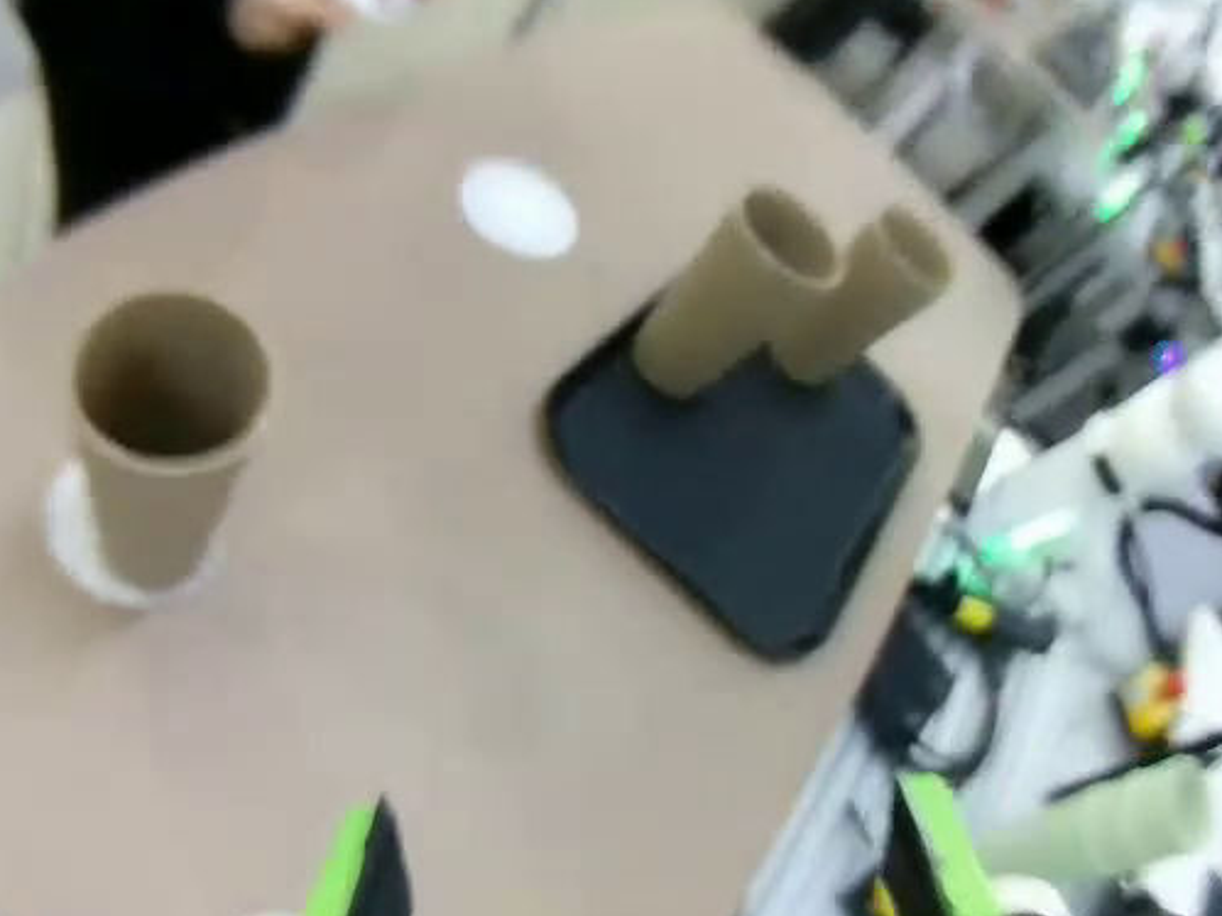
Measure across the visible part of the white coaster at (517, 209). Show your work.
Actual size ≈ 10.3 cm
Edge pixels: (465, 173), (571, 244)
Size in pixels = √((571 − 465)² + (244 − 173)²) = 128 px
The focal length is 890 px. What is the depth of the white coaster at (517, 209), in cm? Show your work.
Depth = focal length × actual size ÷ size in pixels = 890 × 10.3 ÷ 128 = 71.6 cm
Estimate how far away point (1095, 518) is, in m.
0.93
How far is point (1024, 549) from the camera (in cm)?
99.4
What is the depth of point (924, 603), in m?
0.91
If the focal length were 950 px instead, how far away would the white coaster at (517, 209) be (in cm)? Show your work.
Depth = focal length × actual size ÷ size in pixels = 950 × 10.3 ÷ 128 = 76.4 cm
